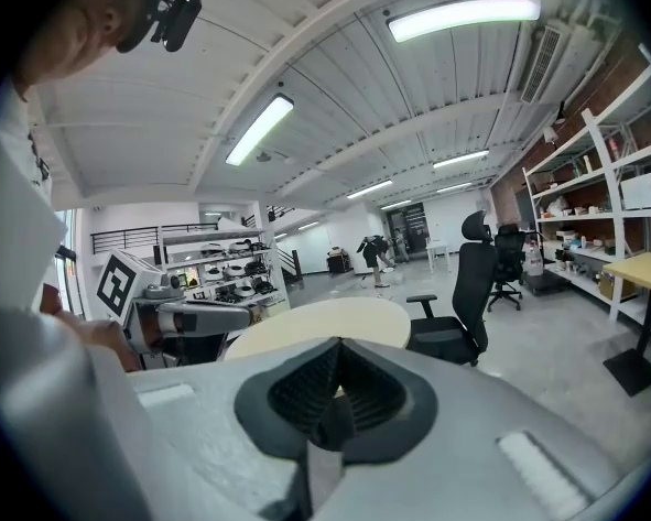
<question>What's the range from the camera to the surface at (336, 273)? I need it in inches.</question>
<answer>Estimated at 210.1 inches.</answer>
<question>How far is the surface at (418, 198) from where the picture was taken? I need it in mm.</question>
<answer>The surface at (418, 198) sits about 4497 millimeters away.</answer>
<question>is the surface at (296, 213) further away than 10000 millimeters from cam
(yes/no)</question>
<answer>no</answer>
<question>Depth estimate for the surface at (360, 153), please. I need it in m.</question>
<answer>Close to 2.368 meters.</answer>
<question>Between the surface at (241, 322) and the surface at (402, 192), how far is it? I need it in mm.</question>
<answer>Best guess: 5546 millimeters.</answer>
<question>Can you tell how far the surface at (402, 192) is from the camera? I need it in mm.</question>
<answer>Maybe 4619 millimeters.</answer>
